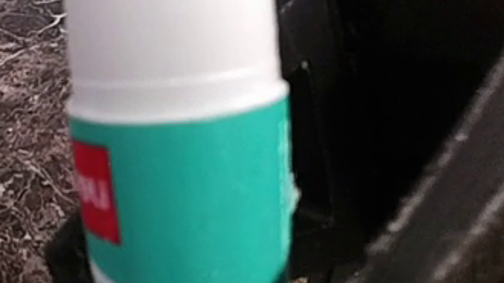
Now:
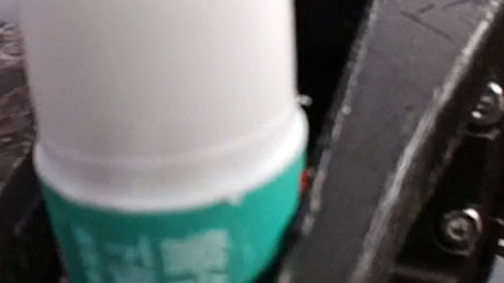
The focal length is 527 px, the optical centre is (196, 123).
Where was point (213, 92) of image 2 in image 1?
moved
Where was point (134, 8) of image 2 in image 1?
moved
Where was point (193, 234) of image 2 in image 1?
moved
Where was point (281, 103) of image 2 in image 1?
moved
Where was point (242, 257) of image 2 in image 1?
moved
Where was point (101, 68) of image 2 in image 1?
moved
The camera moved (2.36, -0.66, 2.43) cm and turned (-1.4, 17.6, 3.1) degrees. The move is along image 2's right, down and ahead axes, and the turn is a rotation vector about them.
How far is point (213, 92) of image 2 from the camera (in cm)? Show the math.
Same point in image 1: it moved, so can't triangulate
Depth: about 4.5 cm
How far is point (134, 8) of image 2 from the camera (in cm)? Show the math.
Same point in image 1: it moved, so can't triangulate
Depth: about 4.2 cm
